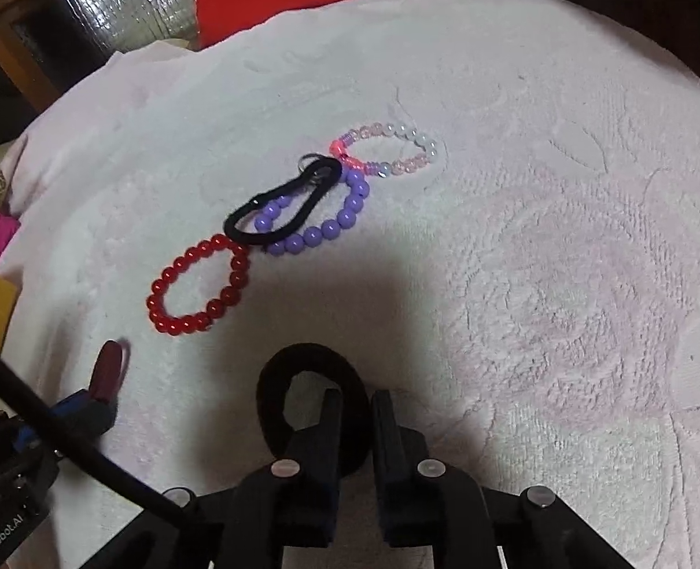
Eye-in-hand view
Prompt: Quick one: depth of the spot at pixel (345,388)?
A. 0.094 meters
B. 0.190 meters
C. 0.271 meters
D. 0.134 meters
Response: D

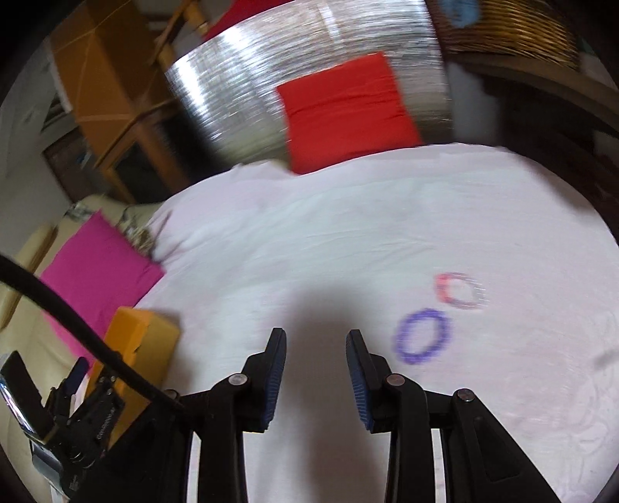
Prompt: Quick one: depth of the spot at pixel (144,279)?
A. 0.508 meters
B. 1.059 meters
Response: A

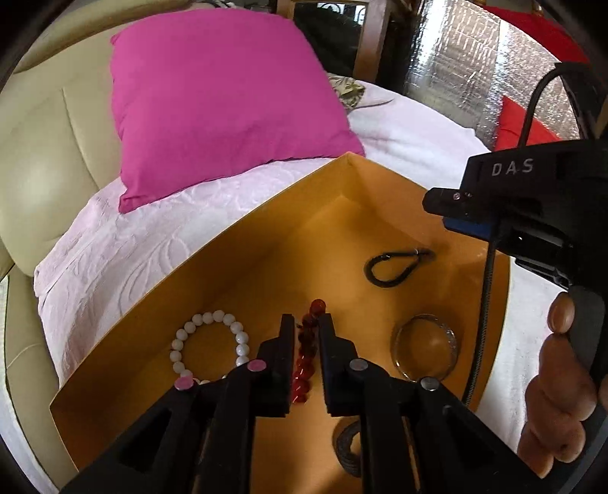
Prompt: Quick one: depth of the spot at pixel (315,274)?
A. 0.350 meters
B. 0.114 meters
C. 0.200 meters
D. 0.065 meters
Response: C

